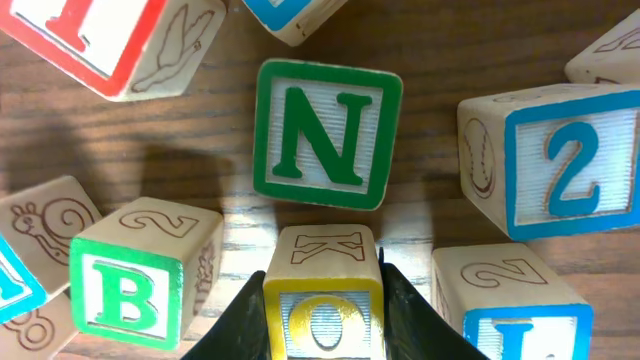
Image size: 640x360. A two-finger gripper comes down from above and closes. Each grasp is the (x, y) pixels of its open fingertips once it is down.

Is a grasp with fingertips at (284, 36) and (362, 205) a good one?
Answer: No

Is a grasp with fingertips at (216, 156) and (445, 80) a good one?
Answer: Yes

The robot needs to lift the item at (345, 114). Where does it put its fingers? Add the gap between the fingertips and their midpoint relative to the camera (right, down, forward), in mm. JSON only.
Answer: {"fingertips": [[236, 134], [420, 117]], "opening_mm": 51, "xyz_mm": [3, -15, 90]}

